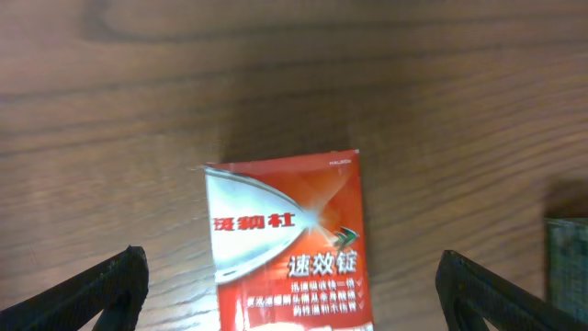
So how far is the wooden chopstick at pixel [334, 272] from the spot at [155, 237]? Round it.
no wooden chopstick in view
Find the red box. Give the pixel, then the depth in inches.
[289, 229], 5 inches
